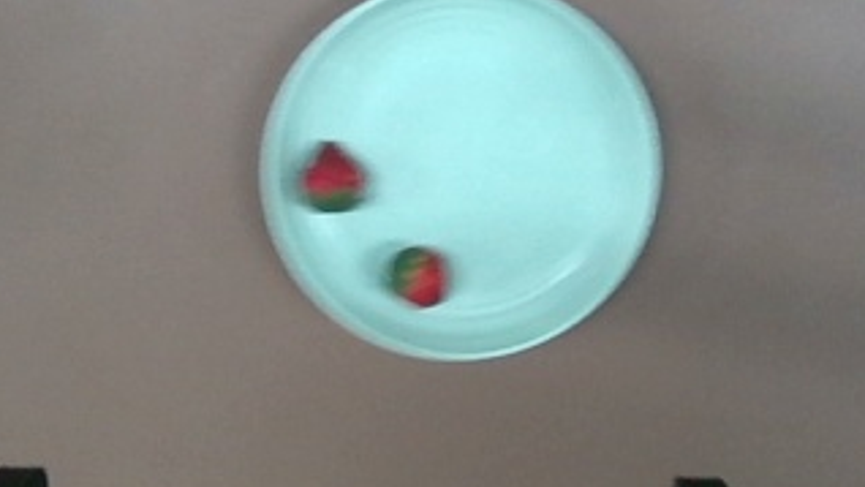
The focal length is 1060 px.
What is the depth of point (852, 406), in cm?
58.8
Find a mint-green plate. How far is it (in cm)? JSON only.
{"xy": [493, 115], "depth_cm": 55.3}
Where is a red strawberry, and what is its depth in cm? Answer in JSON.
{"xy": [330, 175], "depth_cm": 53.7}
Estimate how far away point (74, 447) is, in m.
0.591
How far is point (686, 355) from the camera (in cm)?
58.2
